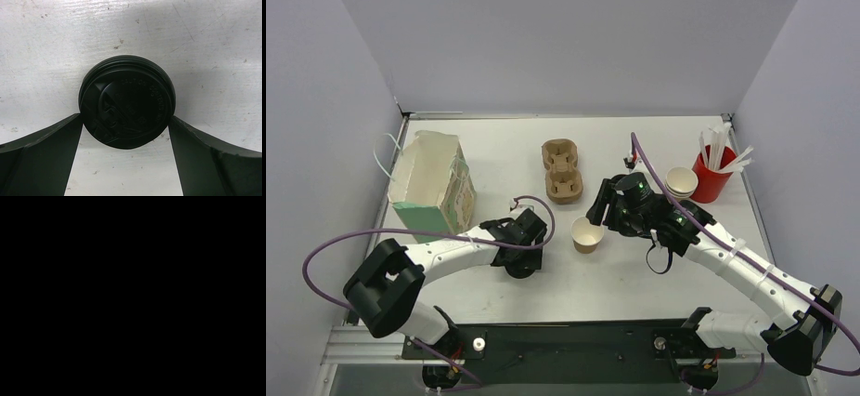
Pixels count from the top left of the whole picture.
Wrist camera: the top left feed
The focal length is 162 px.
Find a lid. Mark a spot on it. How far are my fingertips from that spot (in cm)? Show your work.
Where the fingertips would meet: at (124, 118), depth ~ 14.9 cm
Lid: at (127, 102), depth ~ 13.0 cm
Forward = object depth - fingertip depth = 13.0 - 14.9 = -1.9 cm
Right of the fingertips ~ 0.3 cm
Down from the fingertips ~ -1.5 cm
Distance = sqrt(forward**2 + right**2 + down**2) = sqrt((-1.9)**2 + 0.3**2 + (-1.5)**2) = 2.4 cm
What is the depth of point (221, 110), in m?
0.157
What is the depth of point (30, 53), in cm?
13.5
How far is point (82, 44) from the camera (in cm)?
13.1
